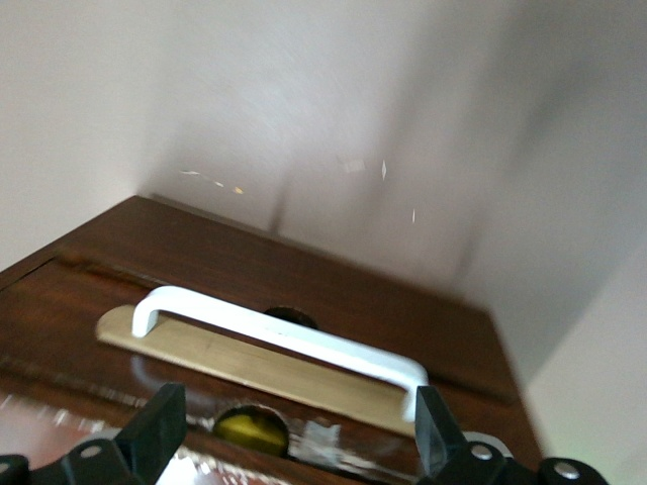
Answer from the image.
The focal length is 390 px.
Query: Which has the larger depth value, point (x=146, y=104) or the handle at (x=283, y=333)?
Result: point (x=146, y=104)
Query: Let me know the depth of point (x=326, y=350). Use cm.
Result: 19.7 cm
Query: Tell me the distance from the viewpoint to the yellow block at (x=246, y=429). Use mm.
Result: 184 mm
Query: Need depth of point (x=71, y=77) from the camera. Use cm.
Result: 31.1 cm
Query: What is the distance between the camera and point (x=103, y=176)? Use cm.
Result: 34.7 cm
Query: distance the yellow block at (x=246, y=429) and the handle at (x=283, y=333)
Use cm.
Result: 4.8 cm
